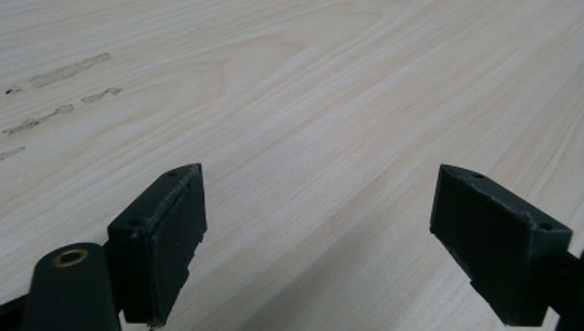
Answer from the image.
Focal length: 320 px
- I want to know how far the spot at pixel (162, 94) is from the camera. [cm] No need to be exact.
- 17 cm
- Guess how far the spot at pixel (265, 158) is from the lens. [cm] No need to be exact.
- 16 cm
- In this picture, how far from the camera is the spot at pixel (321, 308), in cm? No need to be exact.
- 13 cm
